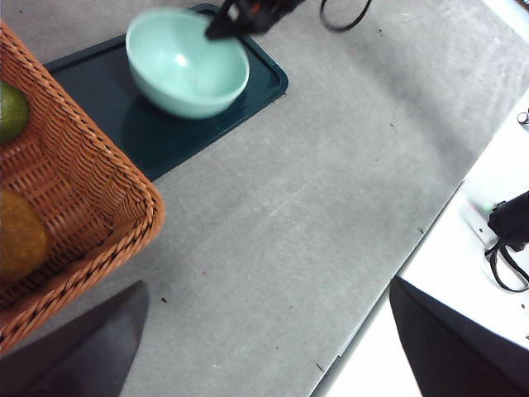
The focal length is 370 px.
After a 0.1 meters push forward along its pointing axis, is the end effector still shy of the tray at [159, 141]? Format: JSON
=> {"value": true}
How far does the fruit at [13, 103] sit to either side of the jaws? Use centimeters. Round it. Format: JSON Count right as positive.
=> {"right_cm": -21}
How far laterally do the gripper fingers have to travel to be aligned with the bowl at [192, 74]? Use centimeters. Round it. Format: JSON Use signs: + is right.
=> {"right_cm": -9}
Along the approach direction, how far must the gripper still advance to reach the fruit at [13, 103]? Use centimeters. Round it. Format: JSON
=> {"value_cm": 21}
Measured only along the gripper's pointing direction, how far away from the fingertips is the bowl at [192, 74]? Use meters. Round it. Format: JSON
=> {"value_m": 0.36}
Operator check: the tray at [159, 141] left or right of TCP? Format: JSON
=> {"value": "left"}
